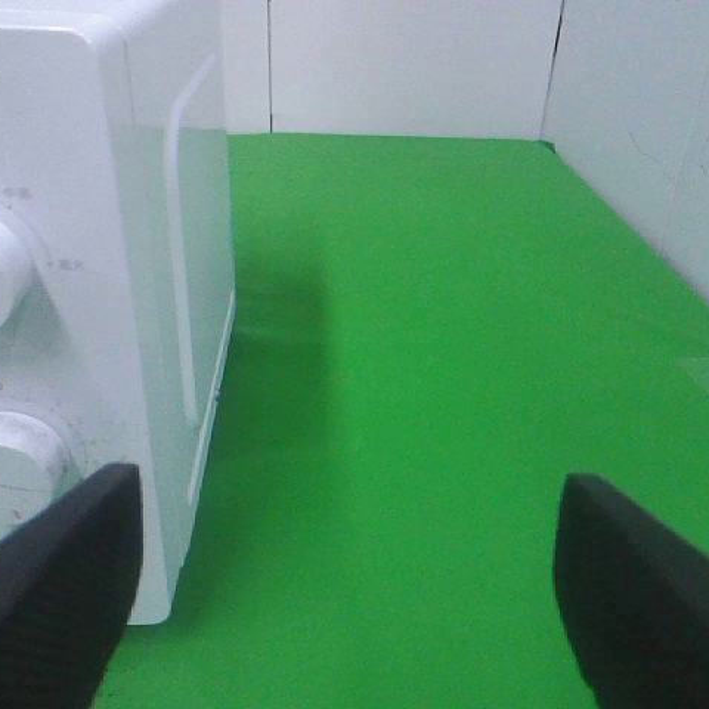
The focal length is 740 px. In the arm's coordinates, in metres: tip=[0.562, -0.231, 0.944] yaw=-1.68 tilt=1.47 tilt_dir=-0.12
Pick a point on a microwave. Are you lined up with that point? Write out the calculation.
Microwave: at (31, 296)
Where the gripper would land, going straight down: below the picture
Offset right in the picture ≈ -0.099 m
Offset up in the picture ≈ 0.122 m
Picture right, in the arm's axes = (cos(yaw), sin(yaw)) = (cos(-1.68), sin(-1.68)) = (-0.109, -0.994)
Picture up, in the arm's axes = (-sin(yaw), cos(yaw)) = (0.994, -0.109)
Move = offset right * picture right + offset up * picture up = -0.099 * (-0.109, -0.994) + 0.122 * (0.994, -0.109) = (0.132, 0.085) m
Goal = tip + move = (0.562, -0.231) + (0.132, 0.085) = (0.694, -0.146) m
Length of the move = sqrt(0.132^2 + 0.085^2) = 0.157 m
Lined up (within 0.02 m)? 0.157 >= 0.02, so no
